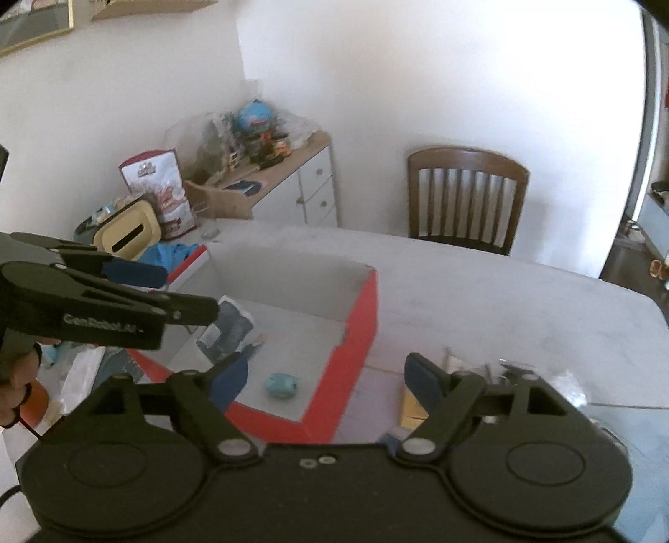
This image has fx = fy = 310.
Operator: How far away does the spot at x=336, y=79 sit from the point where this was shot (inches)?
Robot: 38.7 inches
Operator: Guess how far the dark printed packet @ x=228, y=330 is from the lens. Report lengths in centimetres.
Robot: 41.0 centimetres
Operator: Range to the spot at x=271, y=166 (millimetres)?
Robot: 959 millimetres
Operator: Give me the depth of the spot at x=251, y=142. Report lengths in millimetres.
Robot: 982 millimetres
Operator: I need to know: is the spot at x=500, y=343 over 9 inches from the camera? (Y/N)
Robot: Y
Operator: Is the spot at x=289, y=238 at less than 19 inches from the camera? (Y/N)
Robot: N
